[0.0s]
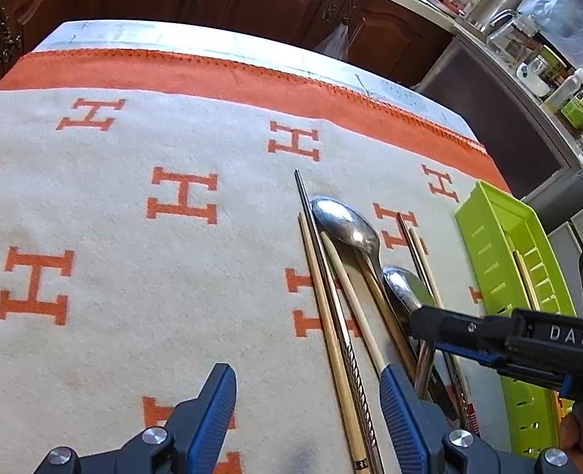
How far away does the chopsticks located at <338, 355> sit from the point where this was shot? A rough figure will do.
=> Around 18 cm.
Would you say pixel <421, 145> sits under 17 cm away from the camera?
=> no
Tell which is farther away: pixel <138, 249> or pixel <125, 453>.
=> Pixel <138, 249> is the more distant one.
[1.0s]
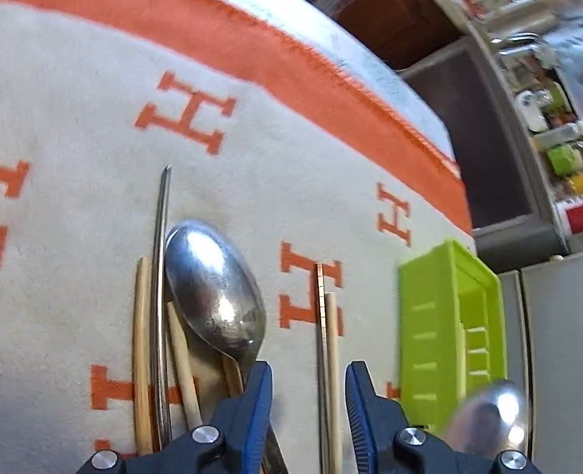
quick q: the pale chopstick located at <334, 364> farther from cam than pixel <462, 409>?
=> yes
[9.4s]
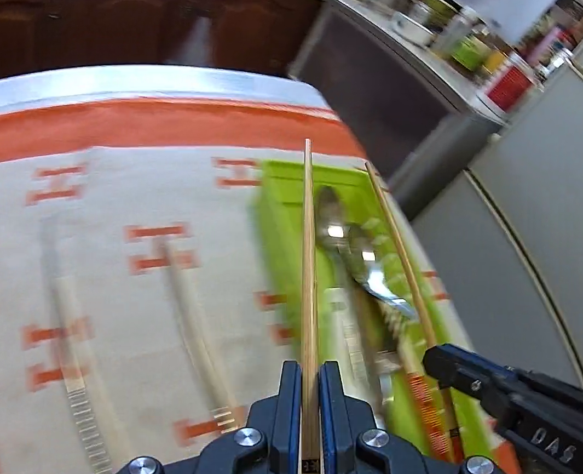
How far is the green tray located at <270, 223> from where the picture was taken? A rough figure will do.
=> Looks like 27 cm.
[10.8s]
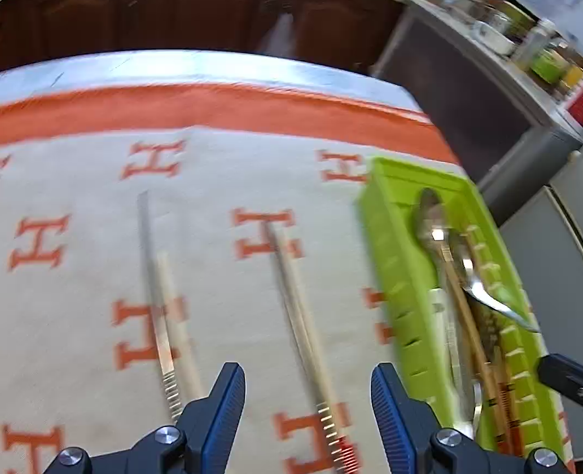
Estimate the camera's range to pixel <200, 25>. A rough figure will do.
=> The depth is 77 cm.
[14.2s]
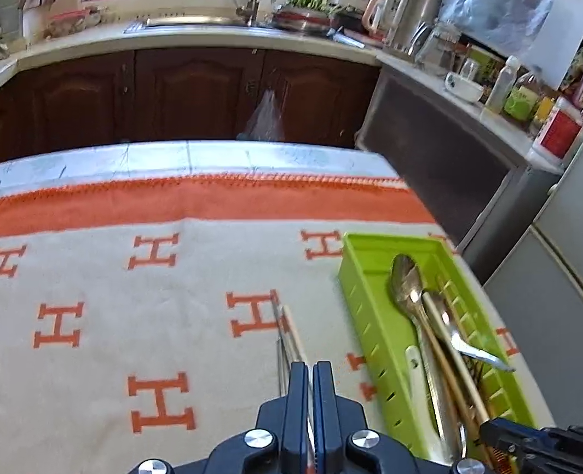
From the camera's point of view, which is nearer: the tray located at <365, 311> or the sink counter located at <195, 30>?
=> It's the tray.
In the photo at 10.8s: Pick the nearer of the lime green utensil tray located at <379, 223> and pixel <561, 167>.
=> the lime green utensil tray located at <379, 223>
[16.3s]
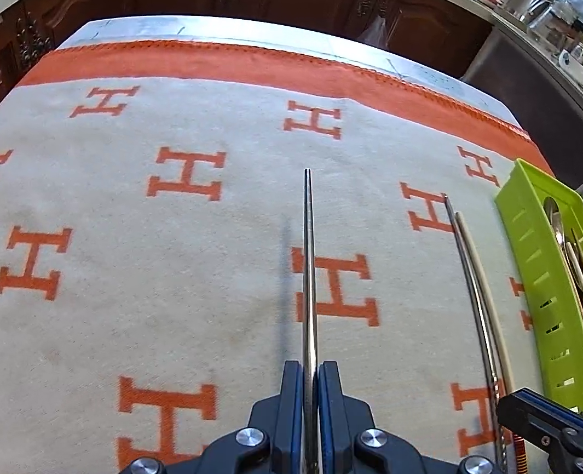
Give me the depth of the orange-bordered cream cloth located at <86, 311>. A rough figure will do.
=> The depth is 14 cm.
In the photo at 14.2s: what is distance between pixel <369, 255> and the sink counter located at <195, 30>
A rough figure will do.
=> I get 79 cm.
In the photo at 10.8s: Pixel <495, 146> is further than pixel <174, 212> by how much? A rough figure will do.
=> 39 cm behind.
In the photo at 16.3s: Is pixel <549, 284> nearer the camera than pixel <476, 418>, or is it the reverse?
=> Should be pixel <476, 418>.
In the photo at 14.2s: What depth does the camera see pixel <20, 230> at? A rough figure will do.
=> Roughly 29 cm.
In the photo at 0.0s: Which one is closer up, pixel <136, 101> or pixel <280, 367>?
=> Pixel <280, 367> is in front.
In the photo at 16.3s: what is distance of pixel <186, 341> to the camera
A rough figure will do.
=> It's about 15 cm away.
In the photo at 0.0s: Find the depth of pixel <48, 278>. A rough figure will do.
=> The depth is 15 cm.
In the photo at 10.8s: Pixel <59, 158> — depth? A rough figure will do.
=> Depth: 24 cm.
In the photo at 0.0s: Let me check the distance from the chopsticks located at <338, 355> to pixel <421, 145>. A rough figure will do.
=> About 30 cm apart.
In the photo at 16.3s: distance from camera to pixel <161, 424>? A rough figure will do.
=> 12 cm from the camera.
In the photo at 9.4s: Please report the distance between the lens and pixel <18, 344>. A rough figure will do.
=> 16 cm.
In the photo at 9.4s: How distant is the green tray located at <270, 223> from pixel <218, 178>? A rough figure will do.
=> They're about 8 cm apart.
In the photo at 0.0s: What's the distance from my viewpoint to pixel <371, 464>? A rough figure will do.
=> I'd estimate 15 cm.
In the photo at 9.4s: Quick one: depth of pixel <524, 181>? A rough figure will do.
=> Roughly 51 cm from the viewpoint.
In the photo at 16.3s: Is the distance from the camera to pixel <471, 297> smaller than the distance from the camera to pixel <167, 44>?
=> yes
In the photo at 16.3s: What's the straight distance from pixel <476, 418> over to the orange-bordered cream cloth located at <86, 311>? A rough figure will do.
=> Looks like 22 cm.
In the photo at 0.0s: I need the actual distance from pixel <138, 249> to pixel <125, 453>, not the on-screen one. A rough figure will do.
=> Best guess: 13 cm.
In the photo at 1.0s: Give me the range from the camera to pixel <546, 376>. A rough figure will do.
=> Approximately 47 cm.
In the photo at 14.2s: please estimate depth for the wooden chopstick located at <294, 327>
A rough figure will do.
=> It's 27 cm away.
